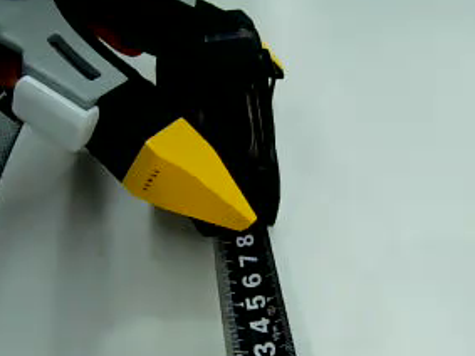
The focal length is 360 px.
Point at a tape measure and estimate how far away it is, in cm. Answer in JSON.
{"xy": [250, 296], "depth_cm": 13.8}
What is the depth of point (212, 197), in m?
0.132
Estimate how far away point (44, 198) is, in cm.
20.0
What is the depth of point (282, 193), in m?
0.187
